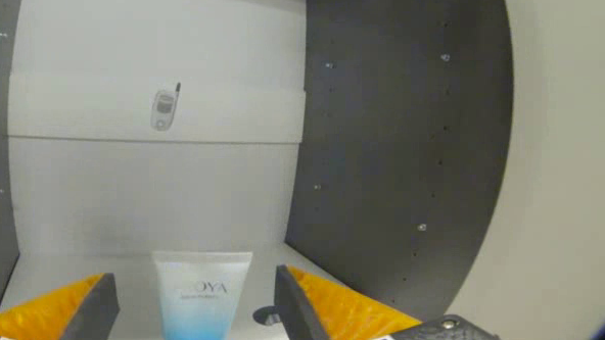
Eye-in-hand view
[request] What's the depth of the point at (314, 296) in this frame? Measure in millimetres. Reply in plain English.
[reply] The camera is separated from the point at (314, 296) by 132 millimetres.
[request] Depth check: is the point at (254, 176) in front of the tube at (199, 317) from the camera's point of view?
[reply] nope
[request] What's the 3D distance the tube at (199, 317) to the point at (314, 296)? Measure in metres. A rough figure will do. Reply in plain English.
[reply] Measured point to point, the tube at (199, 317) and the point at (314, 296) are 0.08 metres apart.
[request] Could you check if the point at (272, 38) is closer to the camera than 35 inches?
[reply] yep
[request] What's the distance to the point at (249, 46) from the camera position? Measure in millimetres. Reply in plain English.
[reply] Looking through the camera, the point at (249, 46) is about 384 millimetres away.
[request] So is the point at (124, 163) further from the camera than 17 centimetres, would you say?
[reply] yep
